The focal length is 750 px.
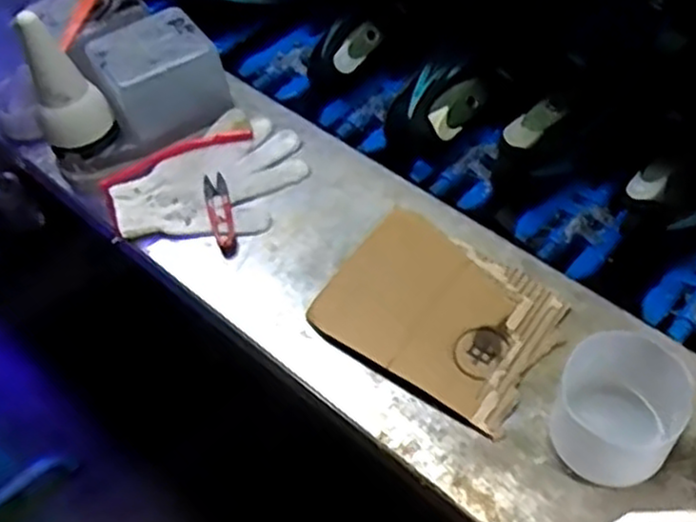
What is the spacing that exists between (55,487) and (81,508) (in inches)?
3.36

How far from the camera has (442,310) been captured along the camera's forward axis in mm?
690

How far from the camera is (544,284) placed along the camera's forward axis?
0.704 meters

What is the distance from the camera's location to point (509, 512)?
0.576 meters

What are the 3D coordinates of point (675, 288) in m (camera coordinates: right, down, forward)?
(0.331, 0.027, 0.742)

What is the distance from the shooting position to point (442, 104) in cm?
82.7

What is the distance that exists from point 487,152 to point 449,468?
0.392m

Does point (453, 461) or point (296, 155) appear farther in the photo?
point (296, 155)

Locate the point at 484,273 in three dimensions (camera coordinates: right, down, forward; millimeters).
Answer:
(131, 12, 713)

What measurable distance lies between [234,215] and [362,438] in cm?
28.3

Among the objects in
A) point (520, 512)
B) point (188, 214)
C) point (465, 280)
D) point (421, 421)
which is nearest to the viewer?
point (520, 512)

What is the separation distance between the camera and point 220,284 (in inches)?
29.64

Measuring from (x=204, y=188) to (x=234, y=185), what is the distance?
1.32 inches

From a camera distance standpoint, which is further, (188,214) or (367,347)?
(188,214)

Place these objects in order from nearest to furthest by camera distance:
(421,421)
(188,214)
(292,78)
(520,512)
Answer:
(520,512) < (421,421) < (188,214) < (292,78)

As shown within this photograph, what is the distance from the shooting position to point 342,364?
67.5 centimetres

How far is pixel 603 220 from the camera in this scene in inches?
30.83

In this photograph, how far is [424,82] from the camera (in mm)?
865

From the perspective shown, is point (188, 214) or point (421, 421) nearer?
point (421, 421)

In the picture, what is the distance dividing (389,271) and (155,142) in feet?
1.037

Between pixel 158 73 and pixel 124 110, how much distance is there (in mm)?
56

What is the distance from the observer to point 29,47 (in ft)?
2.463

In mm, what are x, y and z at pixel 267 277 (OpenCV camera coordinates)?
(-79, 16, 743)
